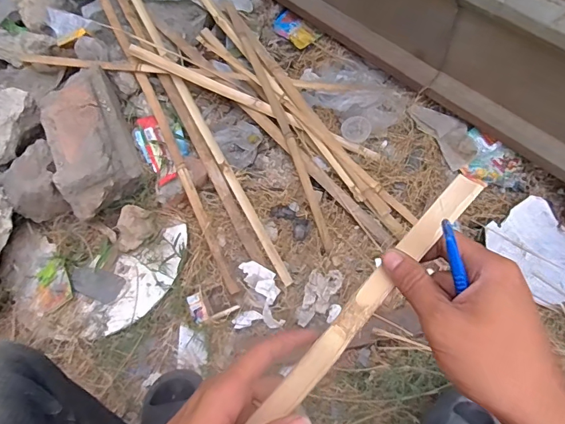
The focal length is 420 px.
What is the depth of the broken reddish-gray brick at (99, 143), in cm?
92.3
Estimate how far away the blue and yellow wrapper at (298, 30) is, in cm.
120.5
